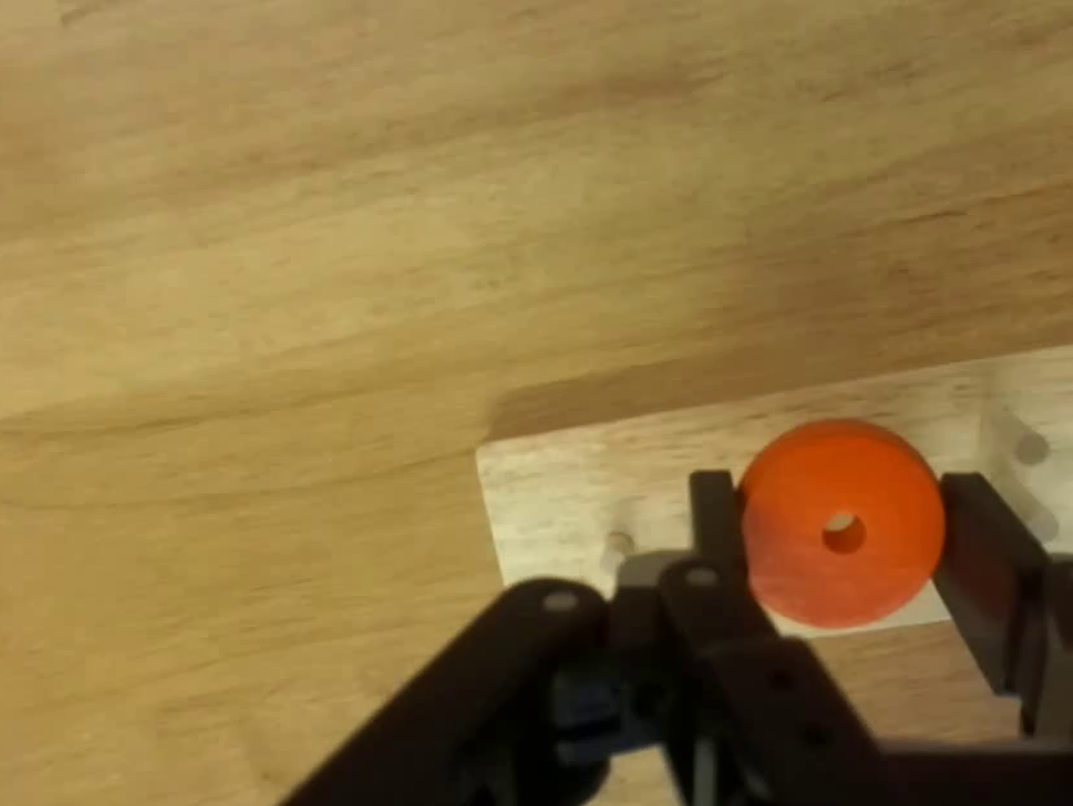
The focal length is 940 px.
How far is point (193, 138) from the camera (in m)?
0.20
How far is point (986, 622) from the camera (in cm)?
14.3
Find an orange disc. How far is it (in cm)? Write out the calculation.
Position in the image: (842, 496)
Edge pixels: (828, 421), (859, 625)
Size in pixels = sqrt((859 - 828)**2 + (625 - 421)**2) = 206 px
Actual size ~ 3.4 cm
Distance from the camera = focal length * actual size / size in pixels = 940 * 3.4 / 206 = 15.5 cm
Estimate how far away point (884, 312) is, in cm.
19.8
